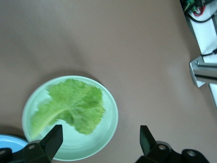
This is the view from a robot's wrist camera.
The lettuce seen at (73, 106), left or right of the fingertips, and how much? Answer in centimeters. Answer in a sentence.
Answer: The sideways correction needed to align the end effector with the lettuce seen at (73, 106) is 6.9 centimeters to the left.
